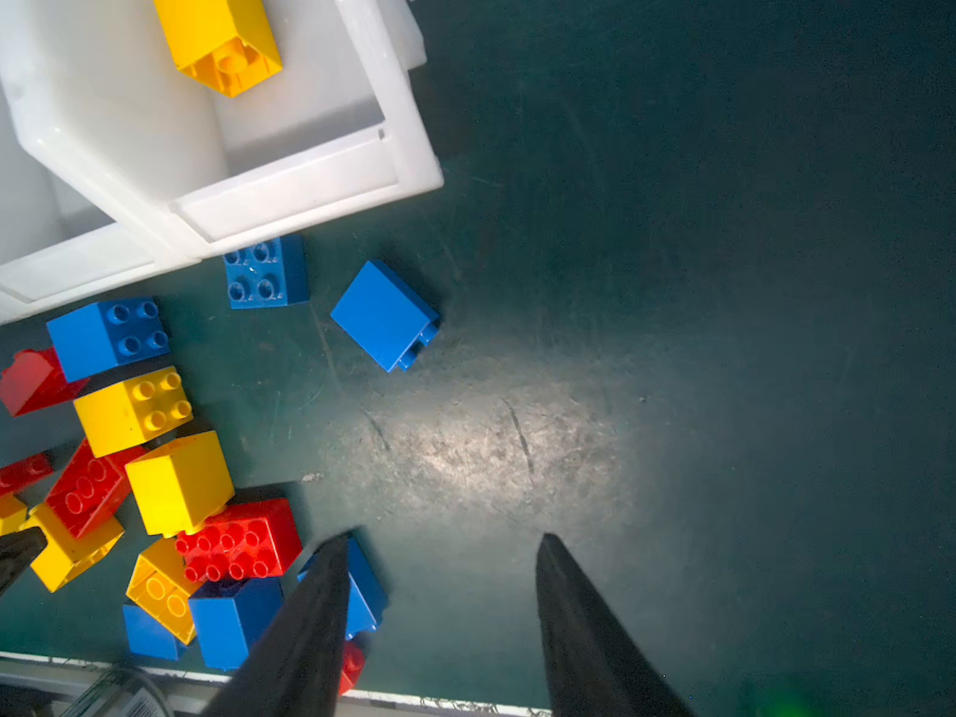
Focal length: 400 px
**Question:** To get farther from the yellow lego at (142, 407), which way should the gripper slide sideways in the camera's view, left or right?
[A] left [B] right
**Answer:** B

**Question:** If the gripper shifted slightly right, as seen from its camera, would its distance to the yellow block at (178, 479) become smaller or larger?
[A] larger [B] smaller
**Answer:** A

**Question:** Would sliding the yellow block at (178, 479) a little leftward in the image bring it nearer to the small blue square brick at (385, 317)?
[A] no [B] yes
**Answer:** A

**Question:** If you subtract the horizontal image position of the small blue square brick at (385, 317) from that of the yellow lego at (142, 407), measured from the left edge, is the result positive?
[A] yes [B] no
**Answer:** B

